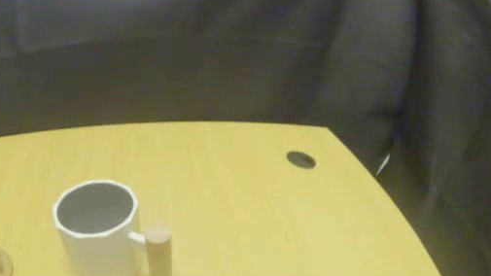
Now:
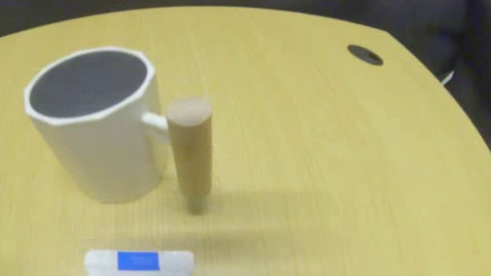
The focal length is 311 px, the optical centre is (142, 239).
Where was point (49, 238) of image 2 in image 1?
out of view
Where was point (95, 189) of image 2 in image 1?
out of view
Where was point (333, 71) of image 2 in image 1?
[272, 178]
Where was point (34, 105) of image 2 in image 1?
[60, 220]
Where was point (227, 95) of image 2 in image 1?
[187, 209]
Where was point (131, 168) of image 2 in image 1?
[120, 267]
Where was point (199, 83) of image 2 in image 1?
[167, 199]
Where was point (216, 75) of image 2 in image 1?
[179, 192]
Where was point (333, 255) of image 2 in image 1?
out of view
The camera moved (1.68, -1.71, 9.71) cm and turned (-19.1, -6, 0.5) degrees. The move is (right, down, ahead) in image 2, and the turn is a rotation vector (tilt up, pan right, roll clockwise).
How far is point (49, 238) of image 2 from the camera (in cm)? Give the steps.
In image 1: out of view, so can't triangulate
Depth by eye ≈ 23.4 cm
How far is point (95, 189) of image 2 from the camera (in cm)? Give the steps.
In image 1: out of view, so can't triangulate
Depth by eye ≈ 21.9 cm
